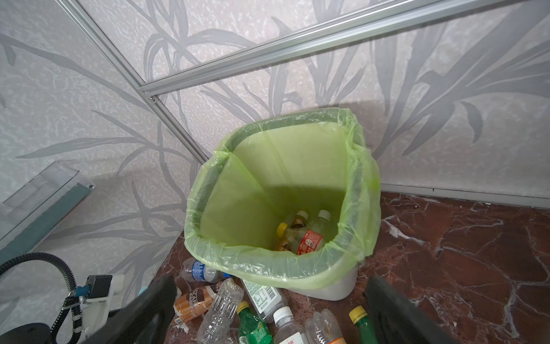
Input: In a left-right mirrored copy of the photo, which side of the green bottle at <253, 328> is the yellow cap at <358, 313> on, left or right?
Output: left
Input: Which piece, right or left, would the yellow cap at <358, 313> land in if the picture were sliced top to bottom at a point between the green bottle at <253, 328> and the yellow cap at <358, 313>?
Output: right
